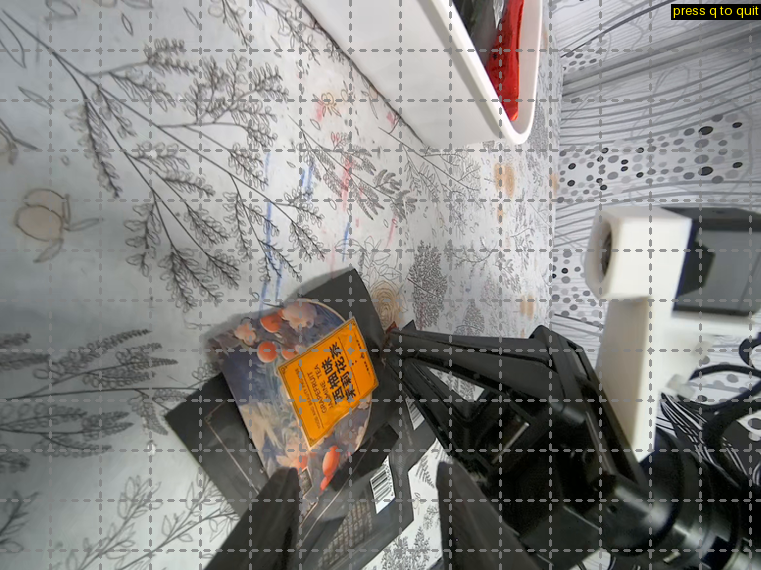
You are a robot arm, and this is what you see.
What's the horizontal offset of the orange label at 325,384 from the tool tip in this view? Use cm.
Best guess: 1.7 cm to the left.
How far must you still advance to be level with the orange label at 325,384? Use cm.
The orange label at 325,384 is 5.5 cm ahead.
